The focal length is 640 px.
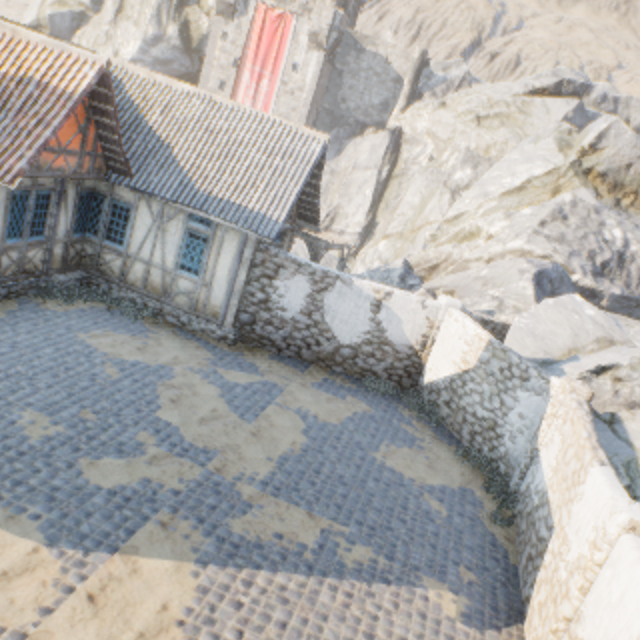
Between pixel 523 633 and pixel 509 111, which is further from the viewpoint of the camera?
pixel 509 111

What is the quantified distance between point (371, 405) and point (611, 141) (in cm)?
2602

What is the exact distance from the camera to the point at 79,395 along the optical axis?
13512mm

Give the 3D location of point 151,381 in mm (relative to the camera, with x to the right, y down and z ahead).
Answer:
(-3938, 1491, 15216)

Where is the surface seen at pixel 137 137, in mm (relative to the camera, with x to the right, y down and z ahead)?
(-5266, -5228, 19599)

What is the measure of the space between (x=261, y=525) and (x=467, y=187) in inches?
1330

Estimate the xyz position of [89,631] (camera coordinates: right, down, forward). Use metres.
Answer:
(-2.87, 3.90, 7.79)

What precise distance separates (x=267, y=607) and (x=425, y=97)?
47986 mm

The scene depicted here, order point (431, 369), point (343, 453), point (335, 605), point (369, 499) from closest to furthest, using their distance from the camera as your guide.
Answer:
point (335, 605) < point (369, 499) < point (343, 453) < point (431, 369)

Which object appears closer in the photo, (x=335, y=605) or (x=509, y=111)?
(x=335, y=605)

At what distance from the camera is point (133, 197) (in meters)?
19.3

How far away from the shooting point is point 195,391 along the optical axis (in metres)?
15.4

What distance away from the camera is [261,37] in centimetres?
5055

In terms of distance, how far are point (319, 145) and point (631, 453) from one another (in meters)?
12.1

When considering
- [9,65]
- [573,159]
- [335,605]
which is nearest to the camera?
[335,605]

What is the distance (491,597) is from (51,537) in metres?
7.43

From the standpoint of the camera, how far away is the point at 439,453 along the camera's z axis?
16425 millimetres

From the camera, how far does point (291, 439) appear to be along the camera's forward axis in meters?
14.6

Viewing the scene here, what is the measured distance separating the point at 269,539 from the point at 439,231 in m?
30.8

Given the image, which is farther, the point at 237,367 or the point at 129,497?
the point at 237,367

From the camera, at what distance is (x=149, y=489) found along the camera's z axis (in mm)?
11055

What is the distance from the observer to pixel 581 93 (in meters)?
49.7

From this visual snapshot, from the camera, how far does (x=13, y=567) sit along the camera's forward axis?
27.7 feet
